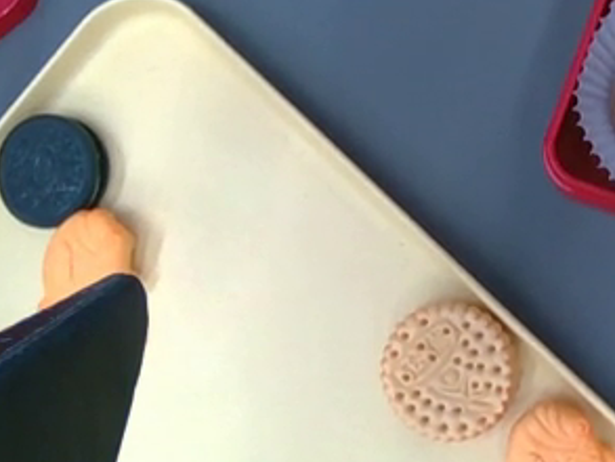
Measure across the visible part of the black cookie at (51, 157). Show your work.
Physical size ~ 4.5 cm
Edges: (51, 116), (51, 227)
Size in the image = 227 - 116 = 111 px
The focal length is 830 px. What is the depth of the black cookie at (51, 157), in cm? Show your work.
Depth = focal length * physical size / size in the image = 830 * 4.5 / 111 = 33.6 cm
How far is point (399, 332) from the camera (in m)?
0.297
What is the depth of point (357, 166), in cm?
30.4
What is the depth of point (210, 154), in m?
0.329
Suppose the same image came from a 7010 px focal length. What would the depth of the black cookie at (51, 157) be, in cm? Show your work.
Depth = focal length * physical size / size in the image = 7010 * 4.5 / 111 = 284.2 cm
